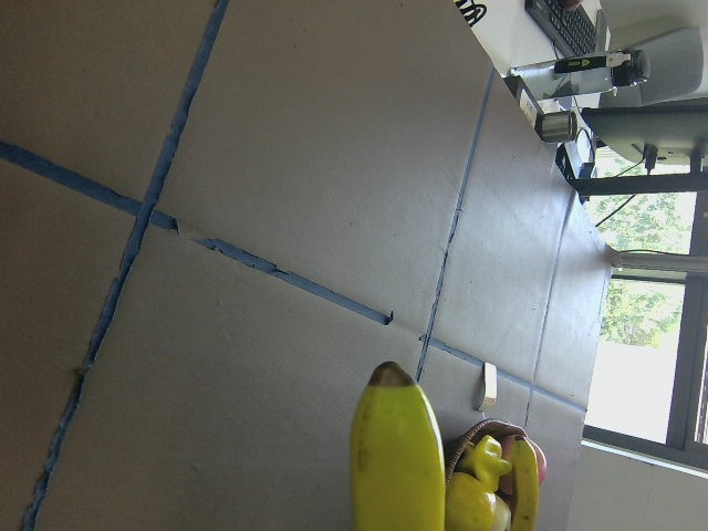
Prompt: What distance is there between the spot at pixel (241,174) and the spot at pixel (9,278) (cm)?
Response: 17.6 cm

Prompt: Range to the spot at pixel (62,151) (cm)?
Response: 30.2 cm

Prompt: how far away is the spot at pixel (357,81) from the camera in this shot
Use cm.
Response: 50.2 cm

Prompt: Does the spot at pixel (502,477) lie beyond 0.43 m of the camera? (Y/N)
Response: Y

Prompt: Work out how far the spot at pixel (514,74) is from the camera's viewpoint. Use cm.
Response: 97.3 cm

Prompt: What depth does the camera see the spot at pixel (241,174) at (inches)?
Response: 15.9 in

